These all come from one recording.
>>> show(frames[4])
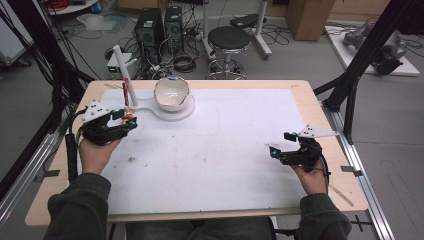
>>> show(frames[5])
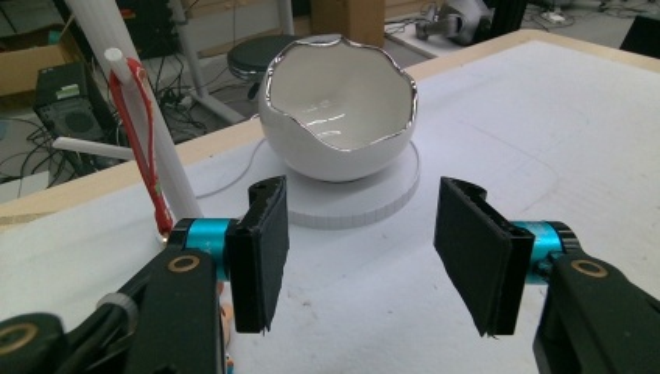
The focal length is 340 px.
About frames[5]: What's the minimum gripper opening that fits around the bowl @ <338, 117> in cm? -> 12.7 centimetres
